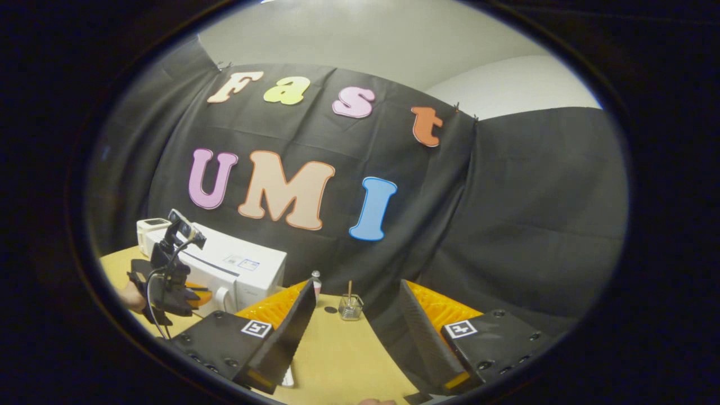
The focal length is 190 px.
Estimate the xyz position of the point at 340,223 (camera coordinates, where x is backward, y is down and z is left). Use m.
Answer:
(-0.781, 0.083, 0.089)

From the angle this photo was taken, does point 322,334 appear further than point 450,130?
No

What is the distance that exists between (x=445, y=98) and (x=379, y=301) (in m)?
2.04

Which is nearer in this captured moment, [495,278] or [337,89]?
[495,278]

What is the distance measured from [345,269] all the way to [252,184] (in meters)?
0.61

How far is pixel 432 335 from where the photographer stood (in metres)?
0.06

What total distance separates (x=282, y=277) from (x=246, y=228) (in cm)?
30.5

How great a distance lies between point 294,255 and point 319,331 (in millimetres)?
391

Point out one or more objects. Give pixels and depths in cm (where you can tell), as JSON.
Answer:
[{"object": "small bottle", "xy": [317, 281], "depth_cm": 65.4}, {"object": "small glass jar", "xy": [350, 306]}, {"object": "microwave", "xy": [247, 264], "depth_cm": 40.7}]

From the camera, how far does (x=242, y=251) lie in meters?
0.48

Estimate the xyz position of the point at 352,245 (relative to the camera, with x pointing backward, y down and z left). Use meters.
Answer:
(-0.805, 0.204, 0.036)

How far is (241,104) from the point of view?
1.916 feet

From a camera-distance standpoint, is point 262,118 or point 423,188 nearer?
point 262,118

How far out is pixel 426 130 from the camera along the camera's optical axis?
816mm

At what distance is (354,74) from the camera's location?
30.17 inches

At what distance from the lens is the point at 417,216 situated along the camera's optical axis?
2.704ft

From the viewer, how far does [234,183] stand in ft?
2.09

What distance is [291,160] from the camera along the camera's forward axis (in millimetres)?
713
